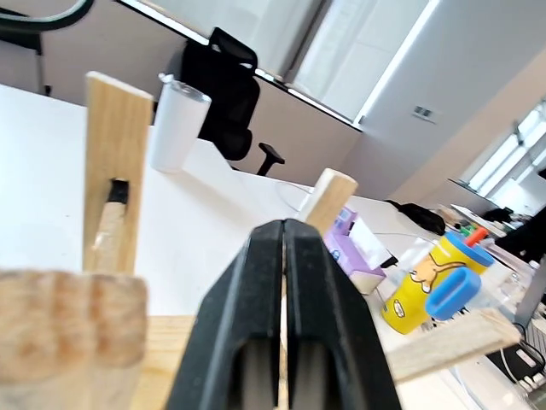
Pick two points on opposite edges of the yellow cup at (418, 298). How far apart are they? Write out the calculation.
Actual span: about 19.9 cm
Edges: (391, 326), (469, 247)
Span in the image = sqrt((469 - 391)^2 + (326 - 247)^2) = 111 px
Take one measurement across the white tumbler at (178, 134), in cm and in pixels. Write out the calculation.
Actual span: about 17.8 cm
Edges: (173, 173), (186, 85)
Span in the image = sqrt((186 - 173)^2 + (173 - 85)^2) = 89 px
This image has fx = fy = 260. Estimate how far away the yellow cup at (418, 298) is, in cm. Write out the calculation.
Depth = focal length * actual span / span in the image = 260 * 19.9 / 111 = 46.6 cm
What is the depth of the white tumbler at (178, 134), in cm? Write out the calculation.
Depth = focal length * actual span / span in the image = 260 * 17.8 / 89 = 52.0 cm
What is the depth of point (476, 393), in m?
0.45
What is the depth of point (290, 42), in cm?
174.1
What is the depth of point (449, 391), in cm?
42.1
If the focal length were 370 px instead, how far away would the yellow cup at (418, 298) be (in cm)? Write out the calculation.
Depth = focal length * actual span / span in the image = 370 * 19.9 / 111 = 66.3 cm
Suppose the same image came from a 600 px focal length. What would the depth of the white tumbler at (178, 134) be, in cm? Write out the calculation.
Depth = focal length * actual span / span in the image = 600 * 17.8 / 89 = 120.0 cm
